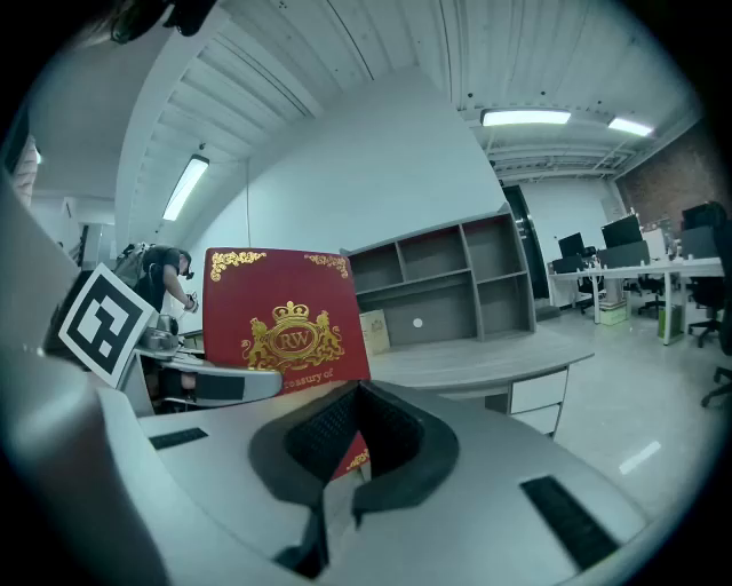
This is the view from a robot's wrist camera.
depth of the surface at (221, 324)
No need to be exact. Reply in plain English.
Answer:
It's roughly 132 mm from the lens.
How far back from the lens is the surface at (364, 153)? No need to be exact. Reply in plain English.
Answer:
About 980 mm from the camera.
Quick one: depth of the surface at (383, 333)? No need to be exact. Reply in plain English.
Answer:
Its depth is about 927 mm.
